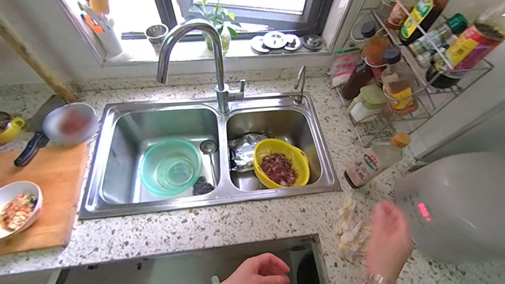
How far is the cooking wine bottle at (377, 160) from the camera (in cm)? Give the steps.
Endpoints: (346, 180), (410, 136)
True size ≈ 20.4 cm
Size in pixels = √((410 − 346)² + (180 − 136)²) = 78 px
Focal length ≈ 230 px
Depth = focal length × true size ÷ size in pixels = 230 × 20.4 ÷ 78 = 60.2 cm
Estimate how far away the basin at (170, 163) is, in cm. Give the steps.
Endpoints: (139, 168), (202, 167)
True size ≈ 25.1 cm
Size in pixels = √((202 − 139)² + (168 − 167)²) = 63 px
Depth = focal length × true size ÷ size in pixels = 230 × 25.1 ÷ 63 = 91.6 cm
